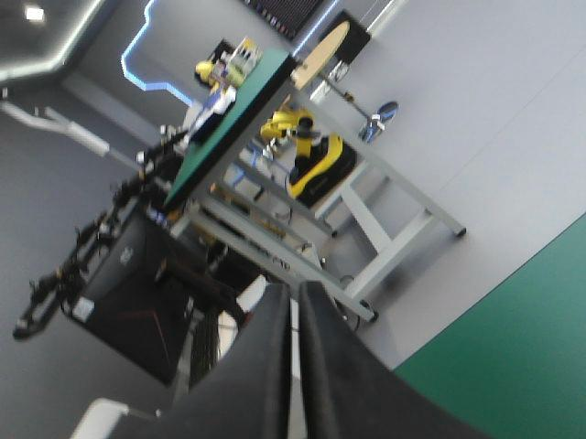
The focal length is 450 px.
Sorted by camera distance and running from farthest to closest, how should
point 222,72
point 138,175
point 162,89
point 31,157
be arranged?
point 162,89 → point 31,157 → point 222,72 → point 138,175

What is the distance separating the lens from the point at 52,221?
3917 mm

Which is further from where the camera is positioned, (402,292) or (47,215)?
(47,215)

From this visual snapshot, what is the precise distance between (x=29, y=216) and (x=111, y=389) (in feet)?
6.339

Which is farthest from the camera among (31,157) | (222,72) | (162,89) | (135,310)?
(162,89)

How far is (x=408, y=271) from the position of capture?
1804 mm

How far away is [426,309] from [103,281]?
1.083 meters

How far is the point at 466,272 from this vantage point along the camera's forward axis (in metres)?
1.548

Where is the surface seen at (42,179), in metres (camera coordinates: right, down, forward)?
(-2.287, -0.161, 4.241)

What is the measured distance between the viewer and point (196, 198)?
6.247ft

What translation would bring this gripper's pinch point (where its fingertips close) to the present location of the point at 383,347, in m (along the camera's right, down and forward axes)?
(0.332, 0.503, 1.496)

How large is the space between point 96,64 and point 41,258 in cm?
387.2

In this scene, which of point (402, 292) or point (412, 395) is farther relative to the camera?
point (402, 292)

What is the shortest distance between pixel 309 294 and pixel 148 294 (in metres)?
1.554

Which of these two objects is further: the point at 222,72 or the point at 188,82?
the point at 188,82

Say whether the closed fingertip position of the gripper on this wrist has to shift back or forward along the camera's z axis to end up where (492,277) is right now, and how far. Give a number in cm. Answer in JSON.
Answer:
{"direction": "forward", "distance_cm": 132.3}

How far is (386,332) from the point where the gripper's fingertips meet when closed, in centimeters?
164.4

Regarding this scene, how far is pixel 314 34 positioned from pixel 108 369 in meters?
4.880

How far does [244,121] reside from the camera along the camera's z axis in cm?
179.1

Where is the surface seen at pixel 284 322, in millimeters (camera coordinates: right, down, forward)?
(-1, 26, 95)

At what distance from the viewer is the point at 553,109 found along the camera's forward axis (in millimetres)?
1775

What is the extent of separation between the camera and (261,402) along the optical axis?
0.067 m

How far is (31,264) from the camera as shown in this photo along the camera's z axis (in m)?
3.489

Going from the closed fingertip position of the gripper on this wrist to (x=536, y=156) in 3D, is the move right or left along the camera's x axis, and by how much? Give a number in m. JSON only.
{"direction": "right", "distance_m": 0.898}

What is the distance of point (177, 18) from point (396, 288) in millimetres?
5645

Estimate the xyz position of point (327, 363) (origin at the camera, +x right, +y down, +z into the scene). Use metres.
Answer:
(0.007, 0.029, 0.079)

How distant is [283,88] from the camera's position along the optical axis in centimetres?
177.9
